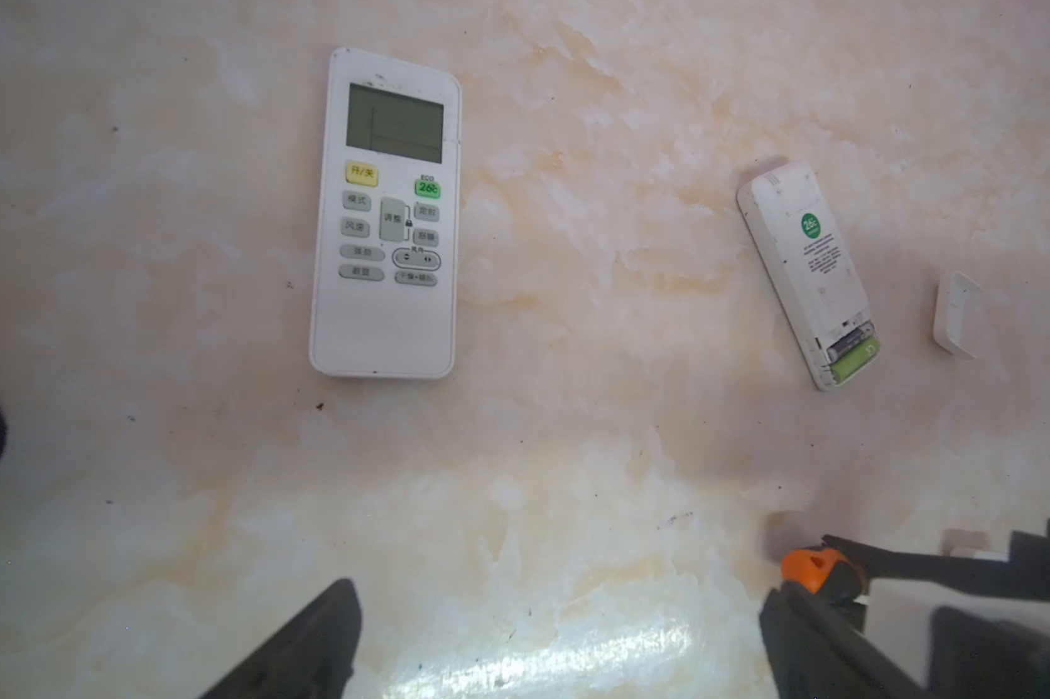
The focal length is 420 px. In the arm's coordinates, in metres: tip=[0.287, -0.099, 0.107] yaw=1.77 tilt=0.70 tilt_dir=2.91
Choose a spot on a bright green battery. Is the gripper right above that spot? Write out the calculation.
Bright green battery: at (856, 360)
Spot straight below the gripper: (482, 524)
Offset right in the picture ≈ 0.225 m
Offset up in the picture ≈ 0.078 m
Picture right, in the arm's axes = (cos(yaw), sin(yaw)) = (cos(1.77), sin(1.77)) = (-0.198, 0.980)
Picture up, in the arm's axes = (-sin(yaw), cos(yaw)) = (-0.980, -0.198)
Move = offset right · picture right + offset up · picture up = 0.225 · (-0.198, 0.980) + 0.078 · (-0.980, -0.198) = (-0.121, 0.205) m
Target = tip + move = (0.287, -0.099) + (-0.121, 0.205) = (0.166, 0.106) m
Length of the move = √((-0.121)² + 0.205²) = 0.238 m
Lined up (within 0.02 m)? 0.238 ≥ 0.02, so no
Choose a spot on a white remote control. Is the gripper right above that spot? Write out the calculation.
White remote control: at (805, 261)
Spot straight below the gripper: (482, 524)
Offset right in the picture ≈ 0.183 m
Offset up in the picture ≈ 0.130 m
Picture right, in the arm's axes = (cos(yaw), sin(yaw)) = (cos(1.77), sin(1.77)) = (-0.198, 0.980)
Picture up, in the arm's axes = (-sin(yaw), cos(yaw)) = (-0.980, -0.198)
Move = offset right · picture right + offset up · picture up = 0.183 · (-0.198, 0.980) + 0.130 · (-0.980, -0.198) = (-0.164, 0.154) m
Target = tip + move = (0.287, -0.099) + (-0.164, 0.154) = (0.123, 0.055) m
Length of the move = √((-0.164)² + 0.154²) = 0.225 m
Lined up (within 0.02 m)? 0.225 ≥ 0.02, so no
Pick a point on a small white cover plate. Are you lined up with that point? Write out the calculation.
Small white cover plate: at (954, 315)
Spot straight below the gripper: (482, 524)
Offset right in the picture ≈ 0.345 m
Offset up in the picture ≈ 0.117 m
Picture right, in the arm's axes = (cos(yaw), sin(yaw)) = (cos(1.77), sin(1.77)) = (-0.198, 0.980)
Picture up, in the arm's axes = (-sin(yaw), cos(yaw)) = (-0.980, -0.198)
Move = offset right · picture right + offset up · picture up = 0.345 · (-0.198, 0.980) + 0.117 · (-0.980, -0.198) = (-0.183, 0.315) m
Target = tip + move = (0.287, -0.099) + (-0.183, 0.315) = (0.104, 0.216) m
Length of the move = √((-0.183)² + 0.315²) = 0.364 m
Lined up (within 0.02 m)? 0.364 ≥ 0.02, so no
